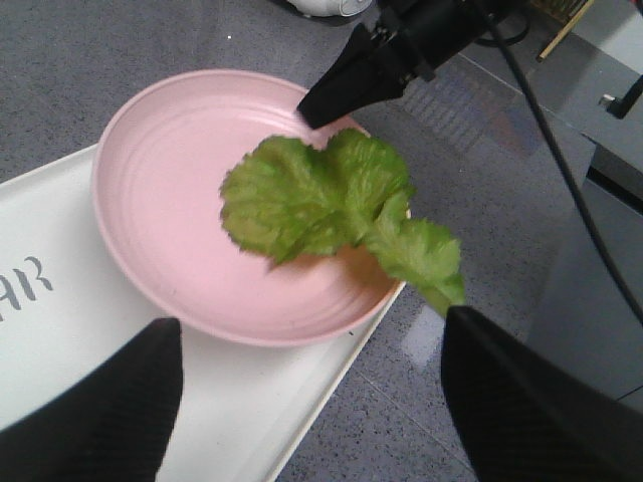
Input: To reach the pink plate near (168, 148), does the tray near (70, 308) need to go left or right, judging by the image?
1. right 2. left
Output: 1. right
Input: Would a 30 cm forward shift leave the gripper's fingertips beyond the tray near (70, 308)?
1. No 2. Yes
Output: 2. Yes
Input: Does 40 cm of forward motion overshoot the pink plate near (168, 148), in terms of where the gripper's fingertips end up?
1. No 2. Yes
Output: 2. Yes
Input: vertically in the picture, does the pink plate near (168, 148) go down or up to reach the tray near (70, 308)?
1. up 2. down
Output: 2. down
